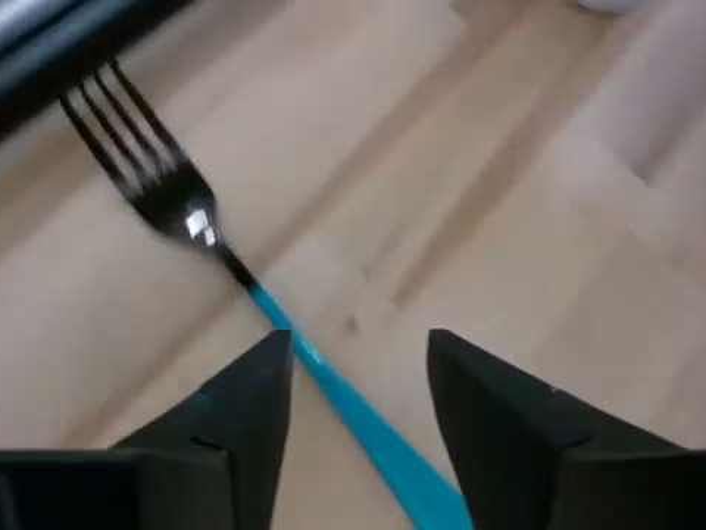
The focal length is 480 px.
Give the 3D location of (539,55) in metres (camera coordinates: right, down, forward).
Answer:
(0.077, -0.088, 0.204)

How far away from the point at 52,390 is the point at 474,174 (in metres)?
0.16

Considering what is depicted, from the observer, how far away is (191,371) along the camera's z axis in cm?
14.5

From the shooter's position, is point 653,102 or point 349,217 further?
point 653,102

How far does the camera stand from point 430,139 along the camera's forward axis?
184mm

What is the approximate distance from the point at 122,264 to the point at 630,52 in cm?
22.5

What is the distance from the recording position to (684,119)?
0.689 ft

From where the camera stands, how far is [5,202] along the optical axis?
147mm

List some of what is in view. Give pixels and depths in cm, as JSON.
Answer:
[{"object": "teal handle", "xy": [334, 386], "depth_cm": 15.2}]

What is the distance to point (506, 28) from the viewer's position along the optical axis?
0.673 ft

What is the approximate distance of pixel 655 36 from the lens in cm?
21.9

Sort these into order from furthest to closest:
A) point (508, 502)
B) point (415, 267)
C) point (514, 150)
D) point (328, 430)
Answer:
point (514, 150)
point (415, 267)
point (328, 430)
point (508, 502)

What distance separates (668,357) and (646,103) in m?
0.11

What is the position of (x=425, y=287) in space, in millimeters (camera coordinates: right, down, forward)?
(25, 8, 168)

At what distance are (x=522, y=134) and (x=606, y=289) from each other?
67 millimetres

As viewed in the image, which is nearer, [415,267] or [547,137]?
[415,267]

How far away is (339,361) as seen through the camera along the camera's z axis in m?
0.15

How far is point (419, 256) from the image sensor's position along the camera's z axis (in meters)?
0.17
